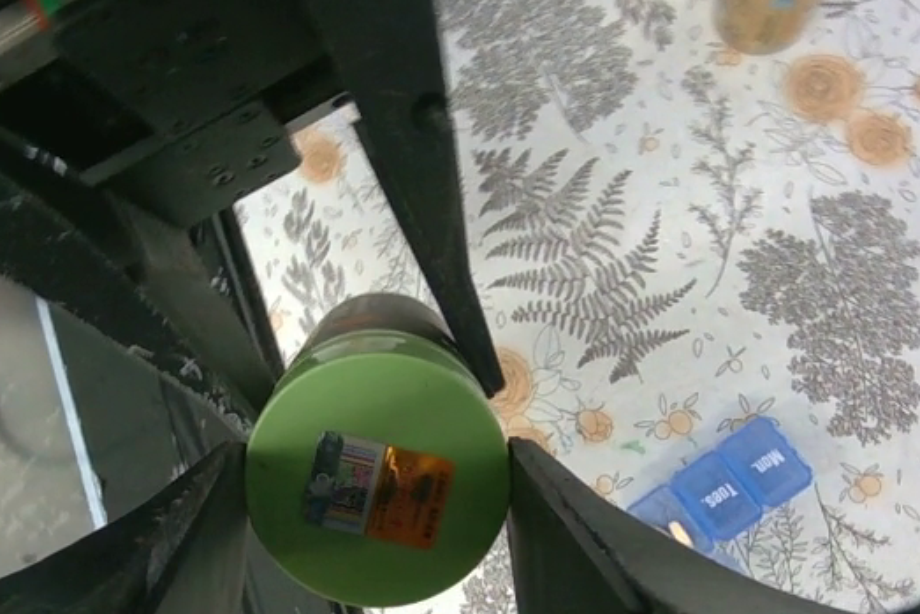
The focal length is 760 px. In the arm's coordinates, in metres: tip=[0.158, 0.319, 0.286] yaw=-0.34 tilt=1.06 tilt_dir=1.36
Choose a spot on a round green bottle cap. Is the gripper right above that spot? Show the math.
Round green bottle cap: pixel (377, 456)
Where the gripper would land: (377, 453)
Gap right in the image ≈ 0.003 m
Gap up in the image ≈ -0.001 m
Image right, in the arm's axes = (cos(yaw), sin(yaw)) = (cos(-0.34), sin(-0.34)) = (0.943, -0.333)
Image up, in the arm's axes = (-sin(yaw), cos(yaw)) = (0.333, 0.943)
Move = gap right * image right + gap up * image up = 0.003 * (0.943, -0.333) + (-0.001) * (0.333, 0.943) = (0.002, -0.002) m
Target = tip + move = (0.158, 0.319) + (0.002, -0.002) = (0.160, 0.317) m
Distance to move = sqrt(0.002^2 + (-0.002)^2) = 0.003 m
Lined up (within 0.02 m)? 0.003 < 0.02, so yes
